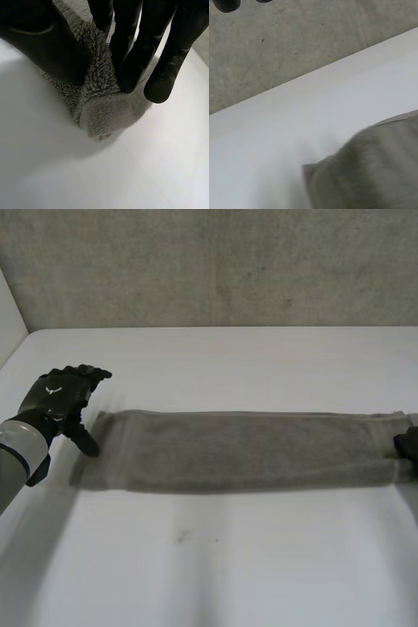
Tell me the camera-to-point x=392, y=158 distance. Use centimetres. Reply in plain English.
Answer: Depth: 25.6 centimetres.
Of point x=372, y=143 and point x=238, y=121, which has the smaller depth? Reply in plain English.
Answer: Closer: point x=372, y=143
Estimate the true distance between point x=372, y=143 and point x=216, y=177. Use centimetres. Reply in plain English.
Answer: The distance is about 18.9 centimetres.
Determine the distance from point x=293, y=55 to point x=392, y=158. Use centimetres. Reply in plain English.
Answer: Looks like 43.7 centimetres.
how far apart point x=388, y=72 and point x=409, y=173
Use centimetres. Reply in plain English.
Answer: Close to 26.5 centimetres.
